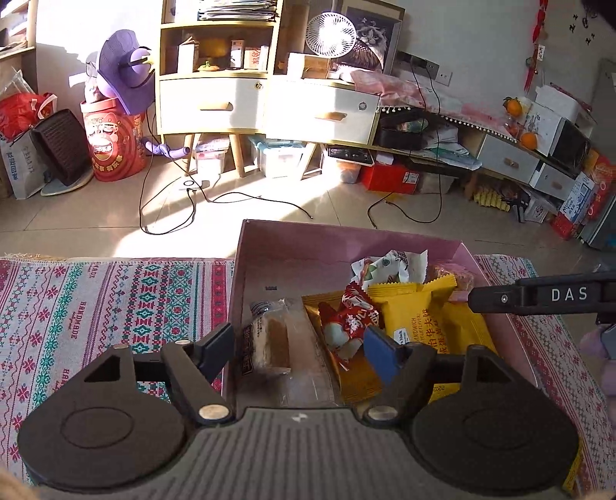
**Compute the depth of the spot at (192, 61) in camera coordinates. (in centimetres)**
71.2 cm.

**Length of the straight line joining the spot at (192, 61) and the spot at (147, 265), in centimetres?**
81.9 cm.

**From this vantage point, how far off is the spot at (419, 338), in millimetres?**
176 mm.

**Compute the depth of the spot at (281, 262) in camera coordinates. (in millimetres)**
286 mm.

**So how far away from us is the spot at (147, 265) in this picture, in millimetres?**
258 mm.

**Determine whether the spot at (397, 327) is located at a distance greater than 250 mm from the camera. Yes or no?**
No.

